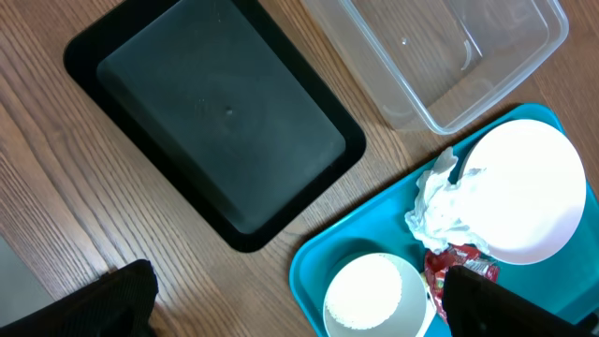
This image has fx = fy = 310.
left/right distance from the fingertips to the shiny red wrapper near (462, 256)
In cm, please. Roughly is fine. right: 20 cm
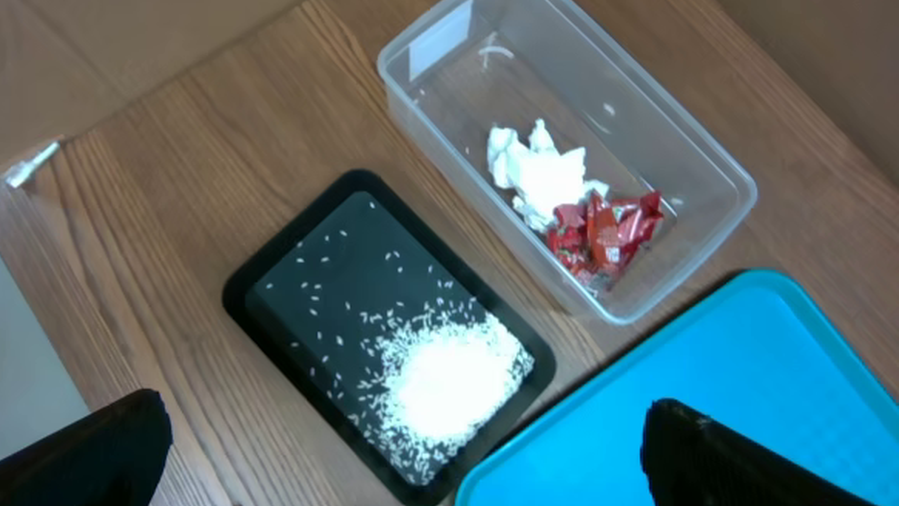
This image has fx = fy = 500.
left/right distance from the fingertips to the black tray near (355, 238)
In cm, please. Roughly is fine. left: 5 cm
